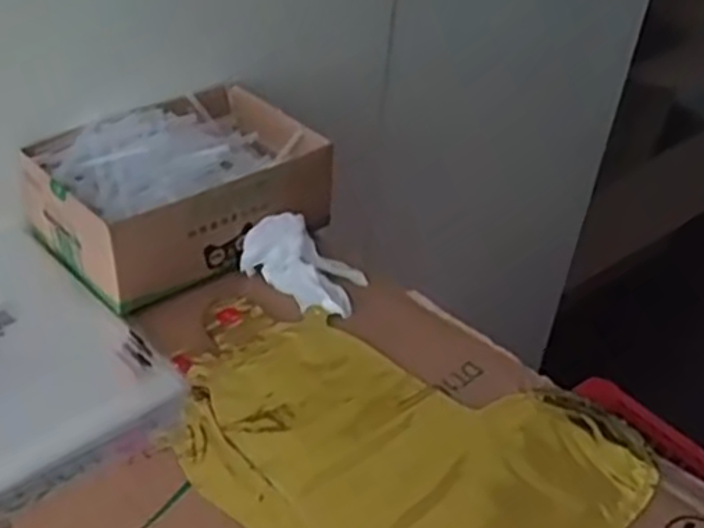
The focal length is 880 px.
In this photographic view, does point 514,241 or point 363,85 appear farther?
point 514,241

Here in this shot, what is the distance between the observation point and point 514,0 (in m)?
1.201

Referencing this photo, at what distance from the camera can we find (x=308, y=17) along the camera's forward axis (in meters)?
0.838

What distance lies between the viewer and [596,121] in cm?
124.5

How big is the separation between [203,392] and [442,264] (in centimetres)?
98.3

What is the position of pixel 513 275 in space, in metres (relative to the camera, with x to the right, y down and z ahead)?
(0.260, 0.019, 1.437)

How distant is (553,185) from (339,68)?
0.564m

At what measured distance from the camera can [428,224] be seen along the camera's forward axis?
1.448 metres

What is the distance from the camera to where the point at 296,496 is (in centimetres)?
47.1

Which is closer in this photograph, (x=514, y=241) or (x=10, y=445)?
(x=10, y=445)

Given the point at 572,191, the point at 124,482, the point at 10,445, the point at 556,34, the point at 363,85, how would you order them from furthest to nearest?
the point at 572,191, the point at 556,34, the point at 363,85, the point at 10,445, the point at 124,482

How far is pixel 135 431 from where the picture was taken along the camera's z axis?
0.502 metres

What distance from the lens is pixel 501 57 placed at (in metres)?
1.248

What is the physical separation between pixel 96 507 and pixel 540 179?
1.003m

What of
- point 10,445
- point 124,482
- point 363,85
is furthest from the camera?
point 363,85

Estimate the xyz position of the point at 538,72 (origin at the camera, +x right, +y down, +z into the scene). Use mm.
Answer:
(257, -264, 1234)

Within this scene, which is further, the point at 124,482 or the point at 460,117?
the point at 460,117

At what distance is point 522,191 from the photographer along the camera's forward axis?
53.20 inches

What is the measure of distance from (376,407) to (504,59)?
836 mm

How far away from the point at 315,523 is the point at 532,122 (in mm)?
933

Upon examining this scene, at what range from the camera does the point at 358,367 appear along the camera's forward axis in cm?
54.7

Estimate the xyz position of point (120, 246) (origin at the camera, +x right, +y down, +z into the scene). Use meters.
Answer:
(-0.143, -0.011, 0.539)

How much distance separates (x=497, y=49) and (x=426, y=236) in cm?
34.4
